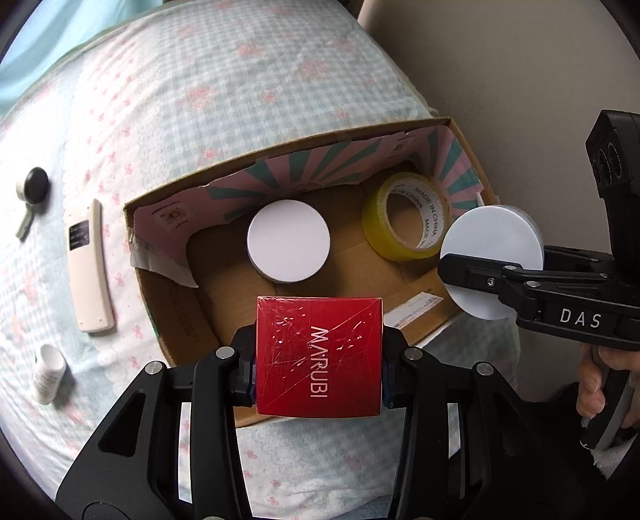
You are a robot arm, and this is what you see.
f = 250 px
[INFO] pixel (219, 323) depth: 221 mm.
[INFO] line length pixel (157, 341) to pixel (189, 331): 88 mm.
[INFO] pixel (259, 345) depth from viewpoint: 80 mm.
